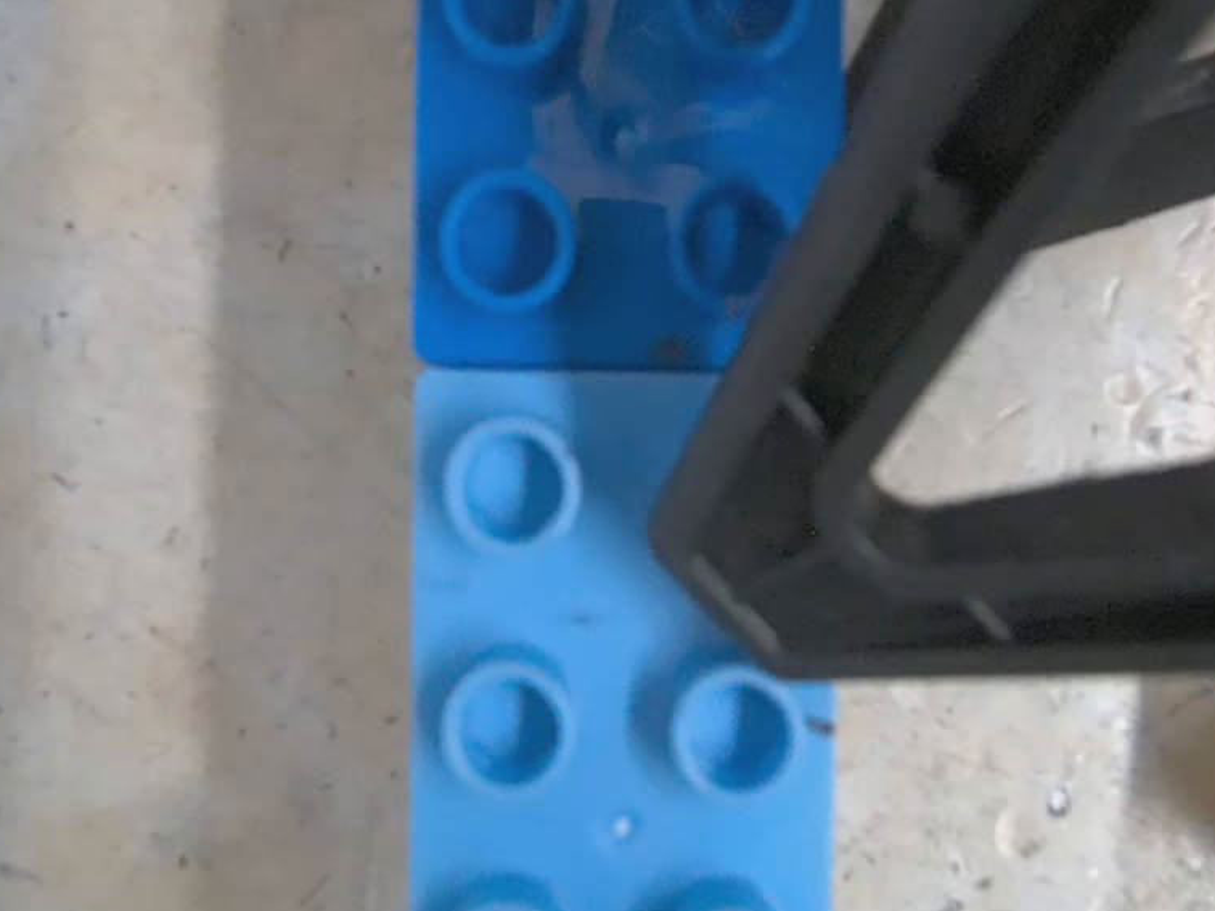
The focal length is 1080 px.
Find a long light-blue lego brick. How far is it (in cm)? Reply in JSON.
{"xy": [624, 775], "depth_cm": 7.5}
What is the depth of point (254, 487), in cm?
13.4
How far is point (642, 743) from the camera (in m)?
0.075
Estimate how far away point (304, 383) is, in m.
0.133
